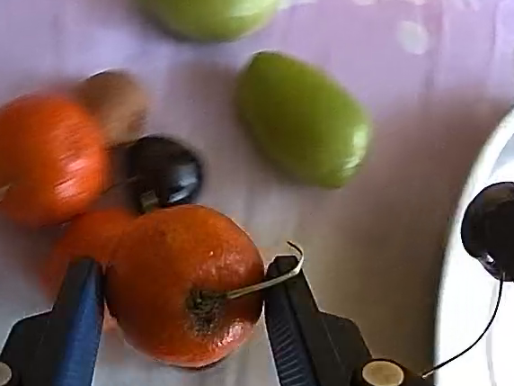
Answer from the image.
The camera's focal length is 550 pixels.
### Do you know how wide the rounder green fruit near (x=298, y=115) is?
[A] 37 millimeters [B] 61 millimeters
A

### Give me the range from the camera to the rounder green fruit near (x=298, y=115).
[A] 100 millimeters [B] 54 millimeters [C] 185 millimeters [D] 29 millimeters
C

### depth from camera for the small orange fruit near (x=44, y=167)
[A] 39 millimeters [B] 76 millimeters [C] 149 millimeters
C

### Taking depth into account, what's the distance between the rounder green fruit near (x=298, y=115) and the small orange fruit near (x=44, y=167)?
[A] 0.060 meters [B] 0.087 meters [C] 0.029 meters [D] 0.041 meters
B

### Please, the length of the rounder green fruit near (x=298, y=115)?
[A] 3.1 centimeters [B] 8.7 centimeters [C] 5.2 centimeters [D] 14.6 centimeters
C

